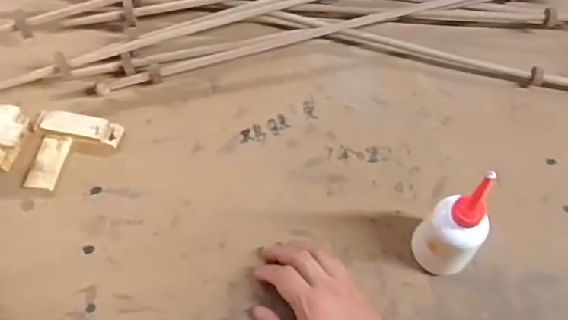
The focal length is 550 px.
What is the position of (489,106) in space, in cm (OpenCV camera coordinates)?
(25.5, -6.7, 66.3)

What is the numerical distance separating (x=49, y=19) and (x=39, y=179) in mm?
192

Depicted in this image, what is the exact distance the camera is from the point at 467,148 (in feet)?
2.115

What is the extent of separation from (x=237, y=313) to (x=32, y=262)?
216 mm

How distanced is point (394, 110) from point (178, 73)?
270 mm

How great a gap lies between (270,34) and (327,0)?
9.7cm

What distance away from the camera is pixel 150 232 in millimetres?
598

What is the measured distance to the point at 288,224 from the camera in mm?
604

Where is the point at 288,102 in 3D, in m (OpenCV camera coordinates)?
(0.006, -0.072, 0.677)

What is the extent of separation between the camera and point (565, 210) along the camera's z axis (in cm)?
60.8

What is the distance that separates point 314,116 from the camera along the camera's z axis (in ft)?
2.193

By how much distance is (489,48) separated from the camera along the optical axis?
0.750 meters

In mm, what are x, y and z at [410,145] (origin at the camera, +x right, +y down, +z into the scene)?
(152, -17, 644)

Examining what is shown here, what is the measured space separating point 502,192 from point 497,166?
0.031 metres

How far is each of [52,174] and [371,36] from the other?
1.352 feet

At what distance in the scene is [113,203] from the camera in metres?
0.611

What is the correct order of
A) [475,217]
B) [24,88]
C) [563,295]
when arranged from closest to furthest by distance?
[475,217] → [563,295] → [24,88]

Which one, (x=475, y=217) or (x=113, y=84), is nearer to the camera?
(x=475, y=217)

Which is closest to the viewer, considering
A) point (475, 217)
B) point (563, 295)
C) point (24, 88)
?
point (475, 217)

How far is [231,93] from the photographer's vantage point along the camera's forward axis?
0.679 metres

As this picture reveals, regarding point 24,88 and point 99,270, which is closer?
point 99,270

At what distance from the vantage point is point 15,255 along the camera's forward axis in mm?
582

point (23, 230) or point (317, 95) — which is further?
point (317, 95)
